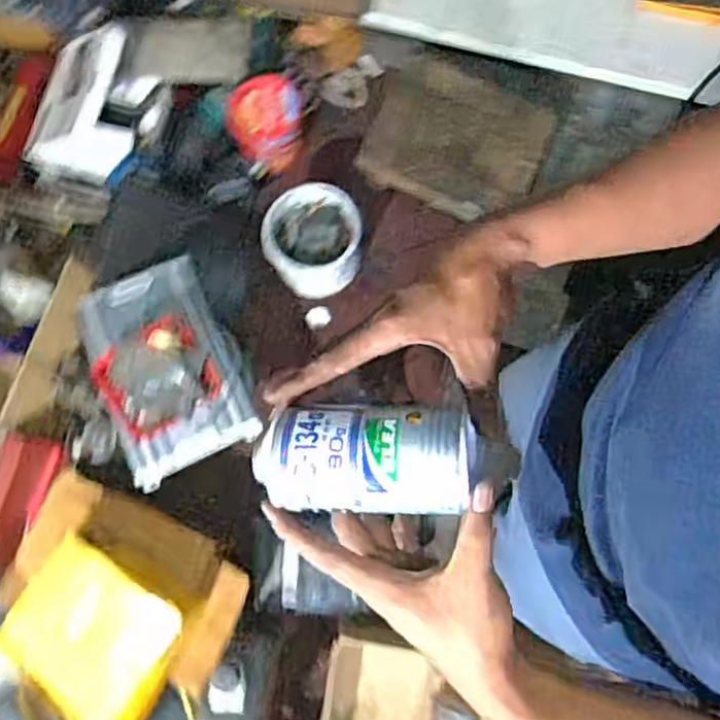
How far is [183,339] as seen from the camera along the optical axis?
3.953 feet

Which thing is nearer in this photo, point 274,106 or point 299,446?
point 299,446

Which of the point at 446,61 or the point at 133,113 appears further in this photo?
the point at 446,61

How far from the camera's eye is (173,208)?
4.768 feet

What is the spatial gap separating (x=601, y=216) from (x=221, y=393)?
90.0 cm

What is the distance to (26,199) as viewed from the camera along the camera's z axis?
1.389 meters

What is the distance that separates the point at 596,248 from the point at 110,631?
3.399 ft

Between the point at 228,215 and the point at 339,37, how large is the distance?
0.469m

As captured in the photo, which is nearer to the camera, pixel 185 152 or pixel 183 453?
pixel 183 453

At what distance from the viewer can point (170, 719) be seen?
123.3 cm

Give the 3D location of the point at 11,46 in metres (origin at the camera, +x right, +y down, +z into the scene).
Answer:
(-0.750, -0.681, 1.509)

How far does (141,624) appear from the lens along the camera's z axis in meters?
1.212

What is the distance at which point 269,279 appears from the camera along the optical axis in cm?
155.7

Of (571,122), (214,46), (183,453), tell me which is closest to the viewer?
(183,453)

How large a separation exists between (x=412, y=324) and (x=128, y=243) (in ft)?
3.768

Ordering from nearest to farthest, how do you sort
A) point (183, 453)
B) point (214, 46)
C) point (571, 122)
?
point (183, 453) → point (214, 46) → point (571, 122)

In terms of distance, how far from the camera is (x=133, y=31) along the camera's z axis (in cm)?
131.4

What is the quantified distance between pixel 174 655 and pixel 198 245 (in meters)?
0.765

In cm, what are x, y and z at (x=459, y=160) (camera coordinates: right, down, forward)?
(20.7, -41.6, 143.1)

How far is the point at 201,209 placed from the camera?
147.0cm

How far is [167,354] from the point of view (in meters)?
1.171

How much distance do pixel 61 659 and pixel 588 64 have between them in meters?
1.508

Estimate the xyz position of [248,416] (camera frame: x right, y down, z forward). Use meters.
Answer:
(-0.189, 0.090, 1.257)
